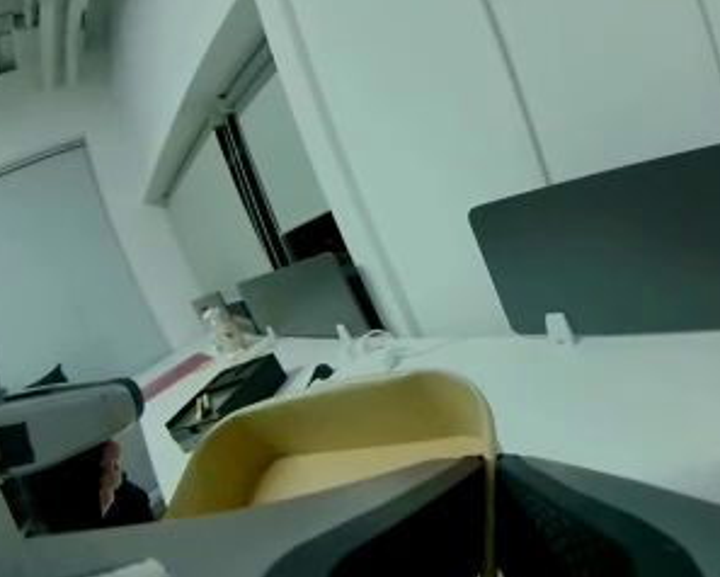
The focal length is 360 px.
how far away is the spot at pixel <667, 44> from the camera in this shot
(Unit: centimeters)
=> Around 30.8 centimeters.
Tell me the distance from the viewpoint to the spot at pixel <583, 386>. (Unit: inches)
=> Approximately 16.0 inches.
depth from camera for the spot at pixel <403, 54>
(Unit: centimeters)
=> Estimated at 63.3 centimeters.
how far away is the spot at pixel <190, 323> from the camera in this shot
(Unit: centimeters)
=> It's roughly 268.5 centimeters from the lens.
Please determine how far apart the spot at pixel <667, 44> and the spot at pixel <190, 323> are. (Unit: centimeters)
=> ~291.9 centimeters
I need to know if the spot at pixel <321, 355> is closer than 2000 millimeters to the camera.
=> Yes
